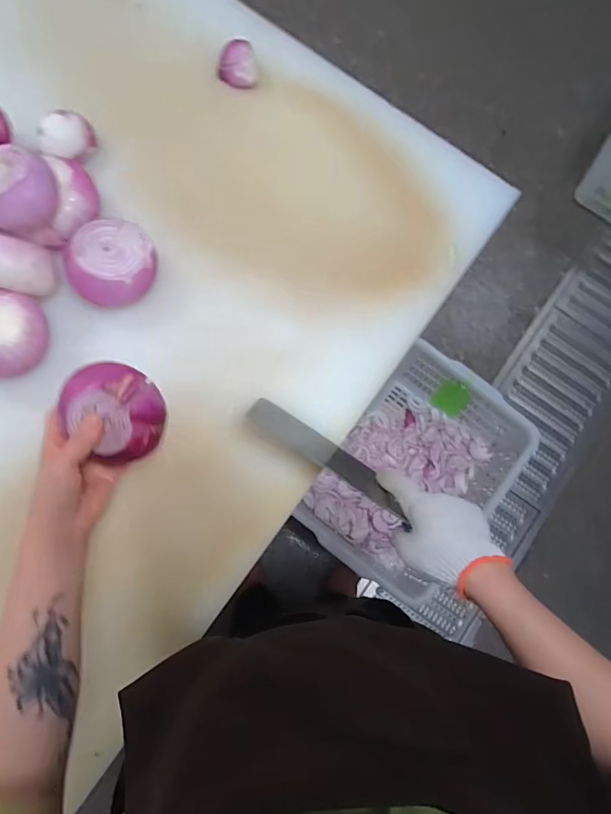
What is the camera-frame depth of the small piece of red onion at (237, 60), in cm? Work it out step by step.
Edges: (237, 38), (238, 90)
True size across the line of sight ≈ 6.5 cm
Size in pixels = sqrt((238 - 237)^2 + (90 - 38)^2) = 52 px
Focal length ≈ 470 px
Distance = focal length * true size / size in pixels = 470 * 6.5 / 52 = 58.8 cm
